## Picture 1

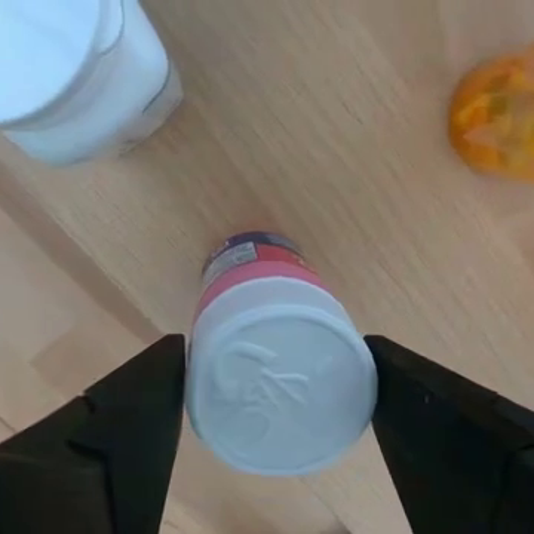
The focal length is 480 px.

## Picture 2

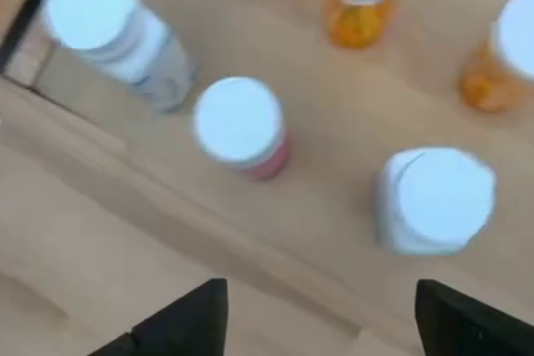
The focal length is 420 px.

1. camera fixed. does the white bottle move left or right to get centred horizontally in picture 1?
right
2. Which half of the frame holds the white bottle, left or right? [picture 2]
right
